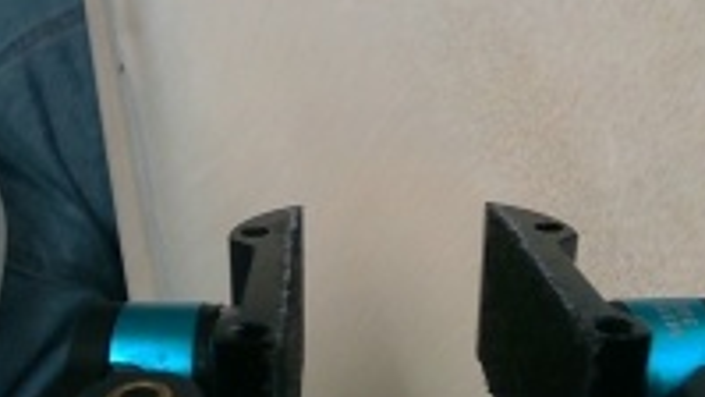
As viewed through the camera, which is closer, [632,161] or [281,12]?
[632,161]

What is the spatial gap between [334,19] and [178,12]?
51 millimetres

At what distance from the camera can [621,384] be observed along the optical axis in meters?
0.075

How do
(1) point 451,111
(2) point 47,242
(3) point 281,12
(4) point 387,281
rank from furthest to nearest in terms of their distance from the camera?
(2) point 47,242 > (3) point 281,12 > (1) point 451,111 > (4) point 387,281

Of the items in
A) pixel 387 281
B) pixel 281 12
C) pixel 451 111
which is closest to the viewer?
pixel 387 281

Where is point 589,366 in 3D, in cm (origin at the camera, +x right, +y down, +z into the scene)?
(2.3, 1.6, 7.4)

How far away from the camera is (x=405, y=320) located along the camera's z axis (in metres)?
0.180

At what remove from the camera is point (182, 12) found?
248 millimetres

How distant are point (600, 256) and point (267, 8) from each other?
129mm

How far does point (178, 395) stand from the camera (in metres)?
0.068

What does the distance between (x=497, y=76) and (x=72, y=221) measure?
0.199 m

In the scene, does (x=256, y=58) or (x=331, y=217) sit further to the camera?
(x=256, y=58)

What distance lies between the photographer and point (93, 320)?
0.081 meters

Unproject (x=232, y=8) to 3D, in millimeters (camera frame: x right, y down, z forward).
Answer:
(-39, -60, 248)

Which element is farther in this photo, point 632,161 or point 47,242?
point 47,242

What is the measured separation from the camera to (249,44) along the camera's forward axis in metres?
0.237

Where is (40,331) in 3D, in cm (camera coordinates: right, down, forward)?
(-12.3, 5.2, 29.5)

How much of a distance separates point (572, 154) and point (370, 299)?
0.066 m

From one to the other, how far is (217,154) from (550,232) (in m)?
0.128

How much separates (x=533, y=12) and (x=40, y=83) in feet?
0.745

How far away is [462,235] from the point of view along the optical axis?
0.192m

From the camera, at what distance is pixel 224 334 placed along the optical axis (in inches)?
2.97

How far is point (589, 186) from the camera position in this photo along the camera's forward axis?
19.7 cm
